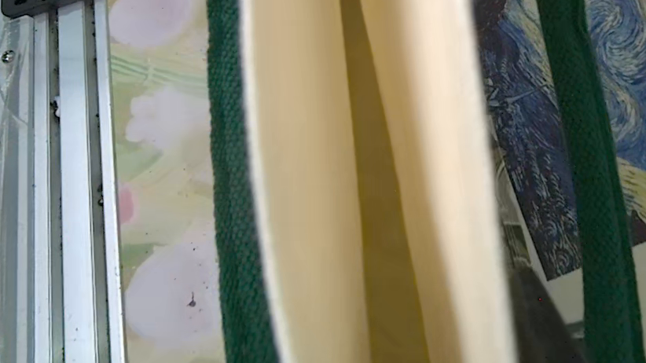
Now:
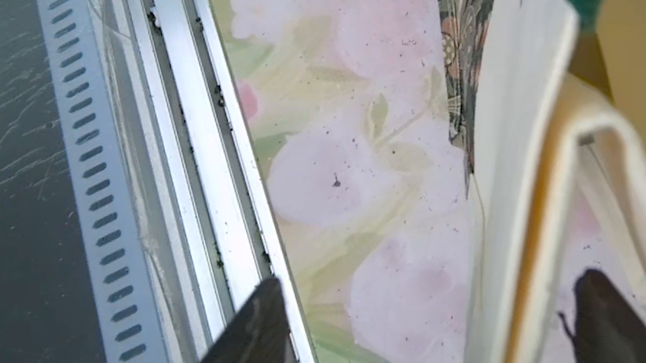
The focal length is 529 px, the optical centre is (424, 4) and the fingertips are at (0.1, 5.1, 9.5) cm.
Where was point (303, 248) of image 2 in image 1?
out of view
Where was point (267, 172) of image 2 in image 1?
[128, 281]
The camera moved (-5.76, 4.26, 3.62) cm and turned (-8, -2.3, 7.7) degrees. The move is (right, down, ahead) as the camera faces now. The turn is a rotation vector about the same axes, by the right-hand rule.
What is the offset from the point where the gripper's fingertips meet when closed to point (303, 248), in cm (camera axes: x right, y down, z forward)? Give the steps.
In image 1: out of view, so can't triangulate
Depth by eye ≈ 32.4 cm
Right of the camera ≈ -7.4 cm
Down from the camera ≈ 14.0 cm
Offset = (right, down, depth) - fingertips = (-7.4, 14.0, 32.4) - (0.1, 5.1, 9.5) = (-7.5, 8.9, 22.9) cm
Between the fingers? no
